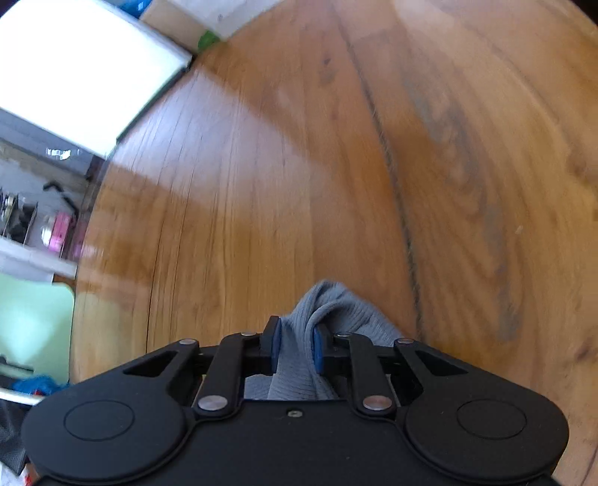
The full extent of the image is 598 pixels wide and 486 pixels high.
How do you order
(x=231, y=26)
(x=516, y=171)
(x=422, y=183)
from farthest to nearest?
1. (x=231, y=26)
2. (x=422, y=183)
3. (x=516, y=171)

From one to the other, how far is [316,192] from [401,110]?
0.100 metres

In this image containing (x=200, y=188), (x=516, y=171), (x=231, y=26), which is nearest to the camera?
(x=516, y=171)

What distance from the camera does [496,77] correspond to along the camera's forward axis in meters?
0.133

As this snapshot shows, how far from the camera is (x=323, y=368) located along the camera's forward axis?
92mm

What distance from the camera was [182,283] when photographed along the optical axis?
13.04 inches

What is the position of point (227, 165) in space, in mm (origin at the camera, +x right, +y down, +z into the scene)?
(-81, -123, 338)

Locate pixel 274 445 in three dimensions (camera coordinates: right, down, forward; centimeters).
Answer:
(-0.3, 3.6, 4.5)

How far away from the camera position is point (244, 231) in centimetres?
27.2

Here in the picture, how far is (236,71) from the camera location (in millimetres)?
452

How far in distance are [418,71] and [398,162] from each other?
0.102 metres

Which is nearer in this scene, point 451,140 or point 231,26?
point 451,140

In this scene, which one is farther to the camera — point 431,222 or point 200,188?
point 200,188

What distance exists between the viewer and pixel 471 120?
0.478ft

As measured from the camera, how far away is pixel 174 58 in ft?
2.256

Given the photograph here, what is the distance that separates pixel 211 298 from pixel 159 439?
0.802ft

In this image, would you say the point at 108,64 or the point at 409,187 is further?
the point at 108,64

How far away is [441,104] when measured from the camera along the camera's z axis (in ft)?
0.537

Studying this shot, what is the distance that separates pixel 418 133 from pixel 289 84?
211 mm

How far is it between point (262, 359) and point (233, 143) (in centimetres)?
33.1

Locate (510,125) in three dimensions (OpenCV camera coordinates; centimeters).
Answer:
(14.6, -9.0, 12.4)

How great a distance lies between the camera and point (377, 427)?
0.162 ft

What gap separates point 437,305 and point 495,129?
0.412 ft
